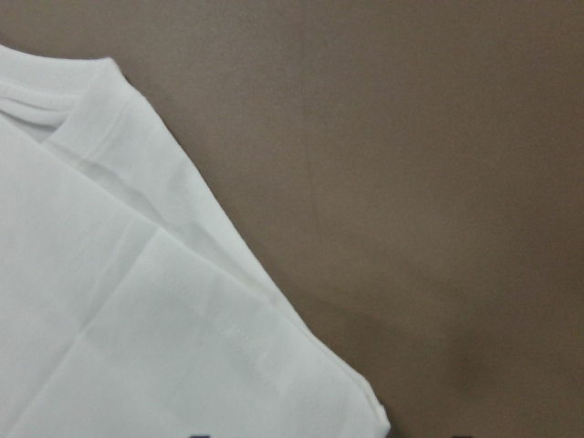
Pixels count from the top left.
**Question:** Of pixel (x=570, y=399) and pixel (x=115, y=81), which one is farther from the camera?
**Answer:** Pixel (x=115, y=81).

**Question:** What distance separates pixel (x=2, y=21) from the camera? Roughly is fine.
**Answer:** About 23 centimetres.

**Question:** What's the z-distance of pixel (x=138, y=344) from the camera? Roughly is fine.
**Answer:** About 19 centimetres.

